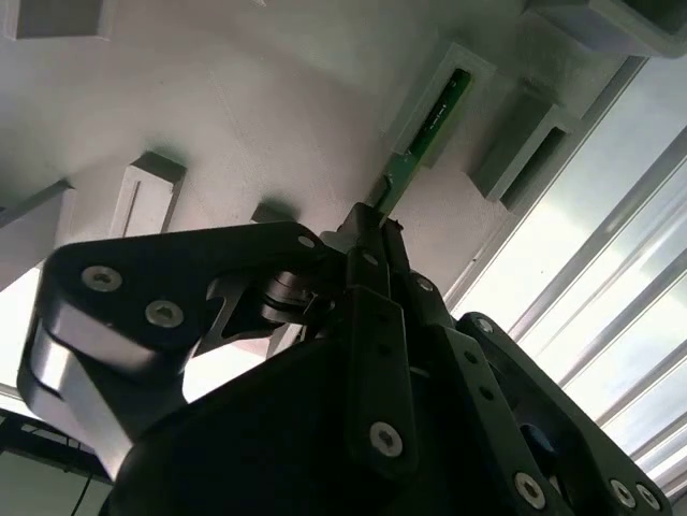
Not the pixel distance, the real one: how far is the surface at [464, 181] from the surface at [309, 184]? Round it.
0.06 m

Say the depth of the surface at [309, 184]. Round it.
0.16 m

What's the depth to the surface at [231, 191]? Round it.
0.17 m

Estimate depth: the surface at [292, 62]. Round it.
0.14 m

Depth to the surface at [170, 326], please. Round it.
0.07 m

